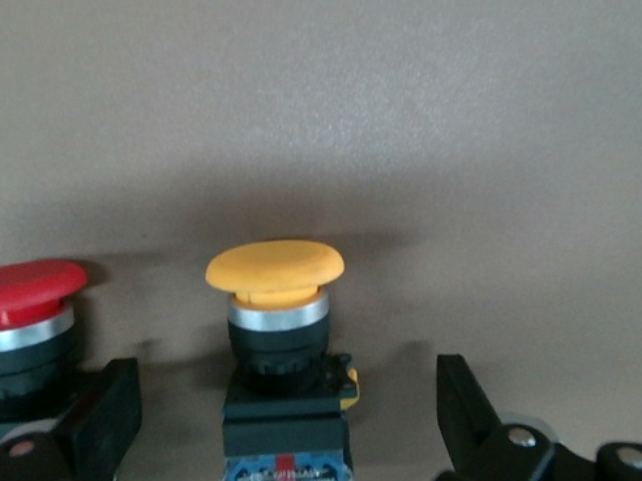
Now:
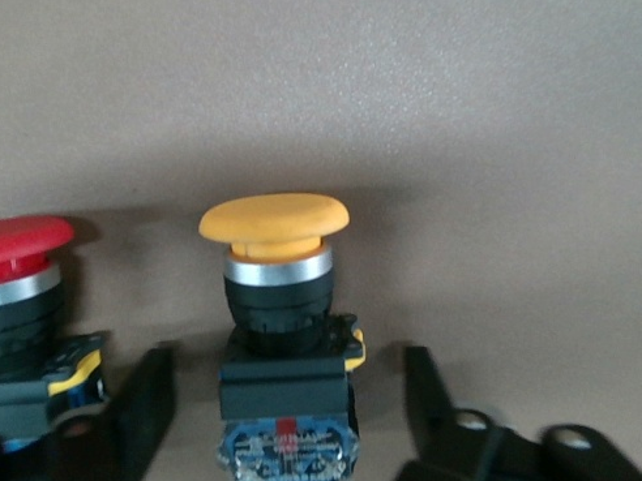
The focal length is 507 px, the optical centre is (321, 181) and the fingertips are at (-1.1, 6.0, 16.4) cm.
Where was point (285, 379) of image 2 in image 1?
[284, 418]
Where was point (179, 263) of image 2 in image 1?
[186, 304]
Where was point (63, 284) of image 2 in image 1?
[76, 326]
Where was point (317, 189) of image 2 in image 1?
[315, 231]
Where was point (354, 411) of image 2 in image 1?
[348, 446]
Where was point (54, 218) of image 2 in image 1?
[68, 263]
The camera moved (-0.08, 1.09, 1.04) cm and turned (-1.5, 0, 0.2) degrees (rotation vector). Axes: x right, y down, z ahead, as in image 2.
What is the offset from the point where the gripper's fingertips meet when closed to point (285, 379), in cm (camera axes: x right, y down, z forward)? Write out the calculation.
Match in image 1: (284, 418)
Lens distortion: small
Without the rotation = (284, 418) rotated by (1.5, 0, -0.2) degrees = (285, 402)
Shift in y = 402 - 379 = 23 px
Pixels from centre = 402 - 181 = 221 px
Depth = (focal length * move down - pixels from centre * move ahead) / shift = (507 * 1.09 - 221 * 1.04) / 23 = (552.63 - 229.84) / 23 = 322.79 / 23 = 14.0 cm
Right of the camera = (x - centre x) * depth / focal length = (285 - 321) * 14.0 / 507 = -1.0 cm
Down from the camera = (y - centre y) * depth / focal length = (379 - 181) * 14.0 / 507 = 5.5 cm
From the fingertips = (right, down, depth) - fingertips = (-1.0, 5.5, 14.0) - (-1.1, 6.0, 16.4) = (0.1, -0.5, -2.4) cm
If I closed now, would that point be between the fingertips? yes
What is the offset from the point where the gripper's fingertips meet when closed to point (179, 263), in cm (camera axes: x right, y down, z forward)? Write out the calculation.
Match in image 1: (186, 304)
Lens distortion: small
Without the rotation = (186, 304) rotated by (1.5, 0, -0.2) degrees = (187, 290)
Shift in y = 290 - 263 = 27 px
Pixels from centre = 290 - 181 = 109 px
Depth = (focal length * move down - pixels from centre * move ahead) / shift = (507 * 1.09 - 109 * 1.04) / 27 = (552.63 - 113.36) / 27 = 439.27 / 27 = 16.3 cm
Right of the camera = (x - centre x) * depth / focal length = (179 - 321) * 16.3 / 507 = -4.6 cm
Down from the camera = (y - centre y) * depth / focal length = (263 - 181) * 16.3 / 507 = 2.6 cm
From the fingertips = (right, down, depth) - fingertips = (-4.6, 2.6, 16.3) - (-1.1, 6.0, 16.4) = (-3.5, -3.4, -0.1) cm
If I closed now, would that point be between the fingertips? no
